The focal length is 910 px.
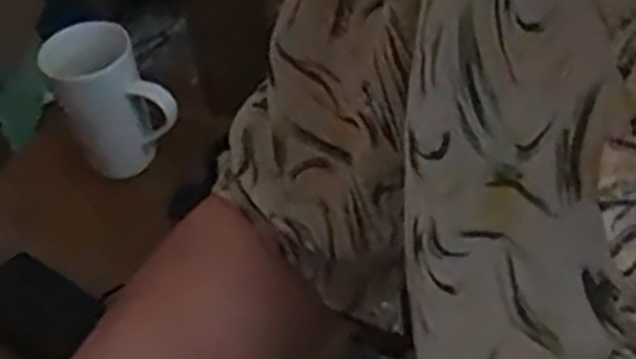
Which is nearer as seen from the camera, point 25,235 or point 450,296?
point 450,296

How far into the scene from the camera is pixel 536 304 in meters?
0.260

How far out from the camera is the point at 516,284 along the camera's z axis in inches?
10.47

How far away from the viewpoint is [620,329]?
0.784 feet

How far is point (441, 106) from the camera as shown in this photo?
0.919 ft

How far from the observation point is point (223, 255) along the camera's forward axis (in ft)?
1.303

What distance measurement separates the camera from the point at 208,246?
1.299ft

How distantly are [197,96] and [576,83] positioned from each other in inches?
30.79

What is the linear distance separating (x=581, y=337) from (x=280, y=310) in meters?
0.179

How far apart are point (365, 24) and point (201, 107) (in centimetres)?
68.4

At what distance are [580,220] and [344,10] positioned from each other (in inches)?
5.05

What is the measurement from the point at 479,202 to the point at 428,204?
18mm

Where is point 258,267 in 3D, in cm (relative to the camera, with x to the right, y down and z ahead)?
(-2.6, 3.9, 40.3)

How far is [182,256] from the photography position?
390mm

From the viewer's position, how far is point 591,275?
0.245 meters

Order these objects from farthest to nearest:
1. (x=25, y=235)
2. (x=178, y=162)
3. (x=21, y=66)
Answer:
(x=21, y=66), (x=178, y=162), (x=25, y=235)

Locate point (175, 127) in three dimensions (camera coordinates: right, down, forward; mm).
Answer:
(-149, -55, 960)

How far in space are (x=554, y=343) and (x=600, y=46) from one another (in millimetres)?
83

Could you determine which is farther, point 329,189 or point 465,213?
point 329,189

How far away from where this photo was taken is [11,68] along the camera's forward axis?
5.185 feet

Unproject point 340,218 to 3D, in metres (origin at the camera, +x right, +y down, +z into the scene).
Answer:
(0.009, 0.016, 0.378)

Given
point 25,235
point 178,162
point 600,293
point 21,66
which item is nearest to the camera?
point 600,293

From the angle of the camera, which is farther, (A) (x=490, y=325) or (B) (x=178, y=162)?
(B) (x=178, y=162)
